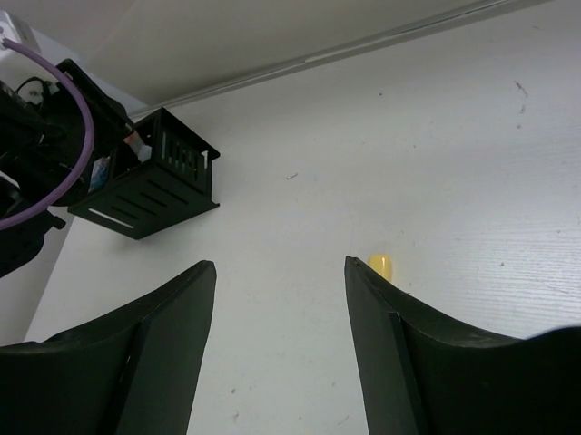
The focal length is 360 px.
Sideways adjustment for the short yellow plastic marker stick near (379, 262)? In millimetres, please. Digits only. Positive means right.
+98

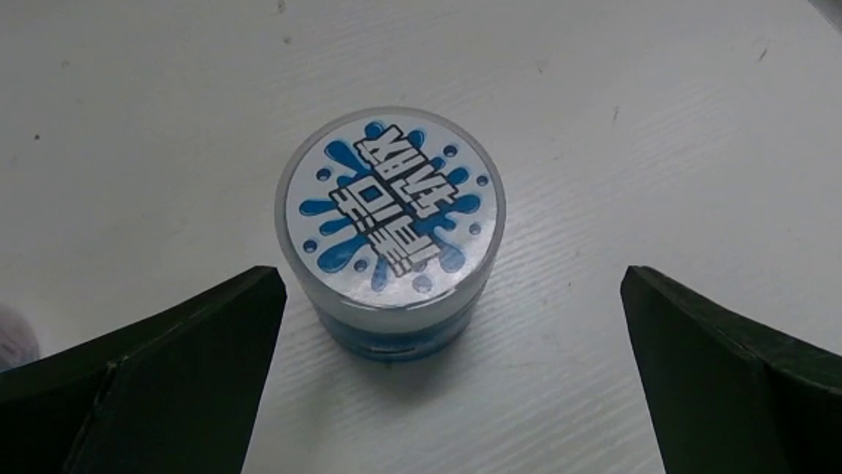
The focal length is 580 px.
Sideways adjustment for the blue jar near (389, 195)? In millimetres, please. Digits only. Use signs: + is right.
-17

